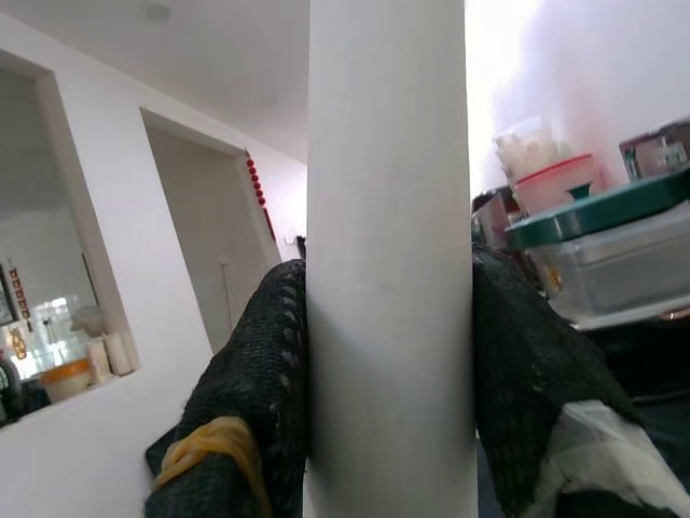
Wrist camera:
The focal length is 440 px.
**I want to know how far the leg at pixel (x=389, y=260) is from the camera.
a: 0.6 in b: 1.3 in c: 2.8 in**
c

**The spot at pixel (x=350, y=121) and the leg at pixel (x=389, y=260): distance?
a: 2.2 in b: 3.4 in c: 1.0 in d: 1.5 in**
c

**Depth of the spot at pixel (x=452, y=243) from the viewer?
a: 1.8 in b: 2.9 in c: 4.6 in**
b

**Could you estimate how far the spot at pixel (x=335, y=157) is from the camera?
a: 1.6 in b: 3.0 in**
b

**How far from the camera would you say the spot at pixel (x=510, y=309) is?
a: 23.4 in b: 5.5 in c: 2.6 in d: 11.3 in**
c

